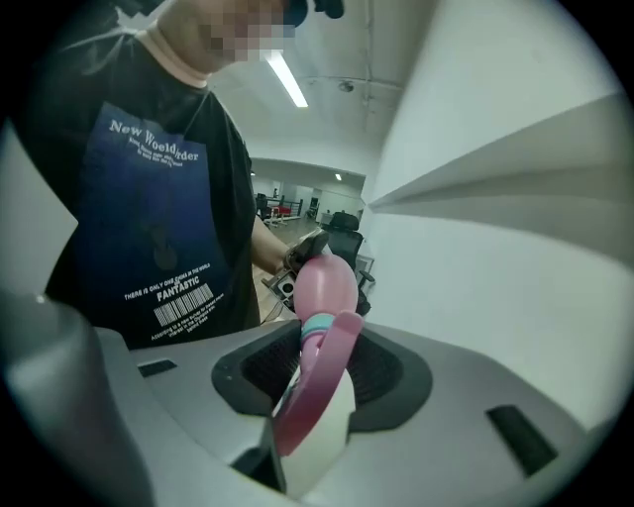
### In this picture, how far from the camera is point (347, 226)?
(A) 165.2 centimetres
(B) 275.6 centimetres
(A)

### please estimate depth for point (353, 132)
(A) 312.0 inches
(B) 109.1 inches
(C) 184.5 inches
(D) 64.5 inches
(B)

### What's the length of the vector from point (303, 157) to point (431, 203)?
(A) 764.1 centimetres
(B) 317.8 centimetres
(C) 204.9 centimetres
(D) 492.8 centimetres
(B)

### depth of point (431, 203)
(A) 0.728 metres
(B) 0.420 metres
(A)

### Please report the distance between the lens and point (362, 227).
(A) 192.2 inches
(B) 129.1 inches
(B)

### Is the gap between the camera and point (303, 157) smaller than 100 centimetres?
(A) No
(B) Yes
(A)

